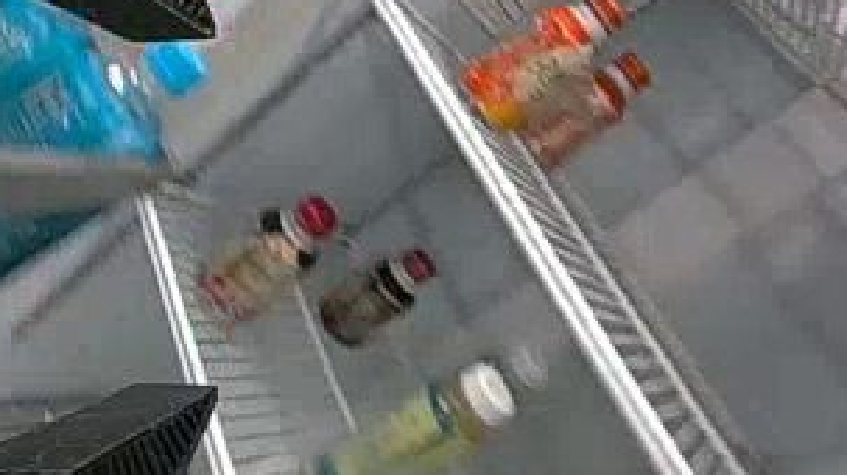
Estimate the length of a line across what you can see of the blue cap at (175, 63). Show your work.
True size ≈ 3.9 cm
Edge pixels: (157, 79), (193, 48)
Size in the image = √((193 − 157)² + (79 − 48)²) = 48 px
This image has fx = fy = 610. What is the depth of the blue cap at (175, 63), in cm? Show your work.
Distance = focal length × true size / size in the image = 610 × 3.9 / 48 = 49.6 cm
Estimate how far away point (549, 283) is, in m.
0.35
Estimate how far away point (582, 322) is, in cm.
33.7
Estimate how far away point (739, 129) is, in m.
0.66
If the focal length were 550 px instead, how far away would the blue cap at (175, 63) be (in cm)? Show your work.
Distance = focal length × true size / size in the image = 550 × 3.9 / 48 = 44.7 cm
